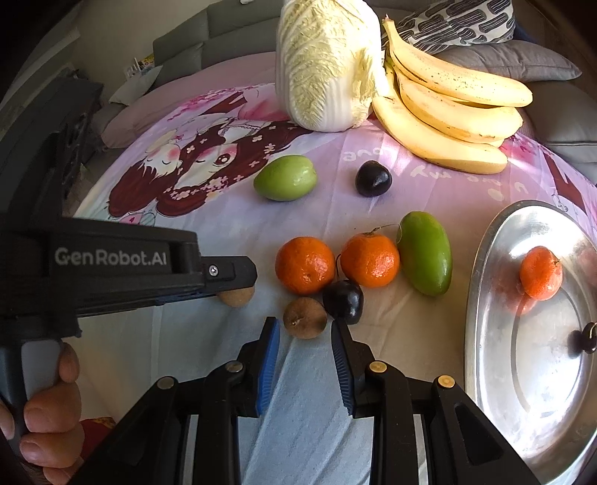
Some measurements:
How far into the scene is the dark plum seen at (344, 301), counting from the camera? It's about 0.126 m away.
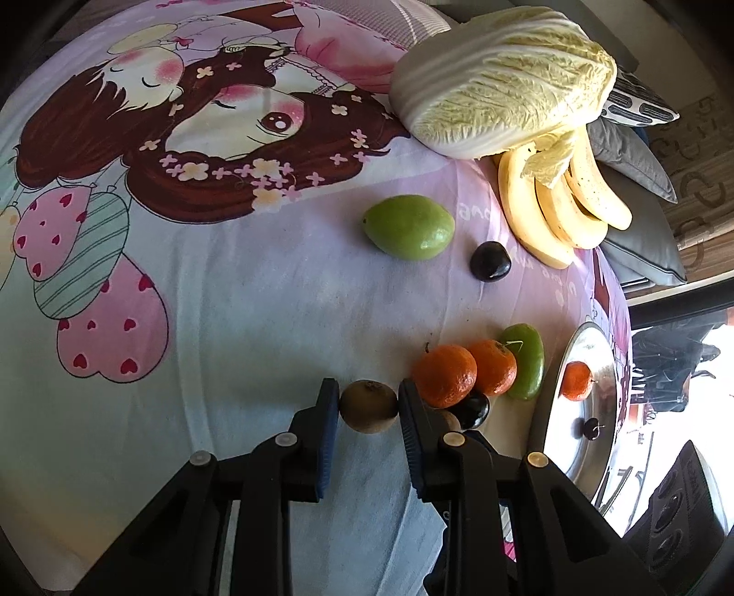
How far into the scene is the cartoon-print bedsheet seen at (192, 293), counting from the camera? It's about 0.111 m away.
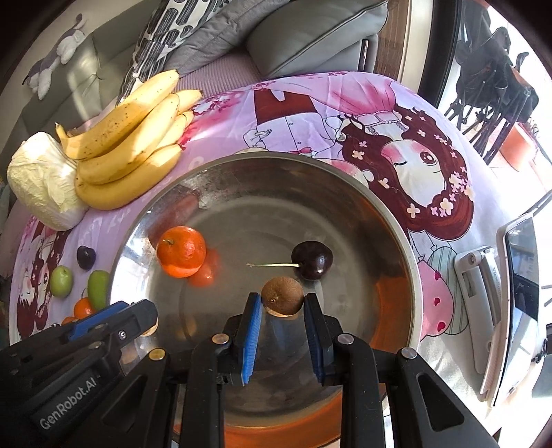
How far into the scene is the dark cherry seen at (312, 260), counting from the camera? It's about 0.136 m away.
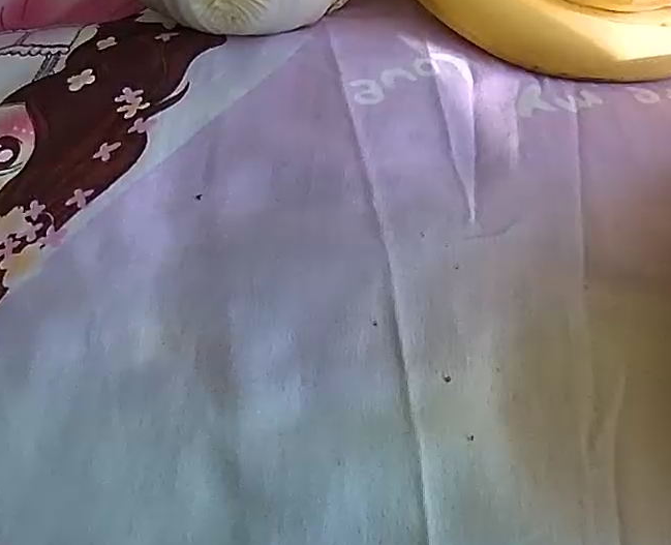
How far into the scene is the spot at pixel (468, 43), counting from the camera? It's about 0.266 m away.
